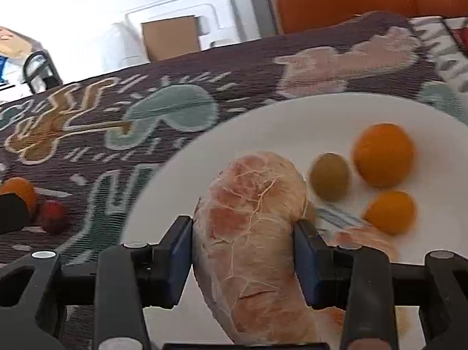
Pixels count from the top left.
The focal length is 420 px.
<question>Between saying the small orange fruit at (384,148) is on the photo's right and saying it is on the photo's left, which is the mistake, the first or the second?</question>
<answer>the second</answer>
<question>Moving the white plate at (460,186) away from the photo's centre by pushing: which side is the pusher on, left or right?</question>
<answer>left</answer>
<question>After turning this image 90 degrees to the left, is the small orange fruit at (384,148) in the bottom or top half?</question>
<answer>top</answer>
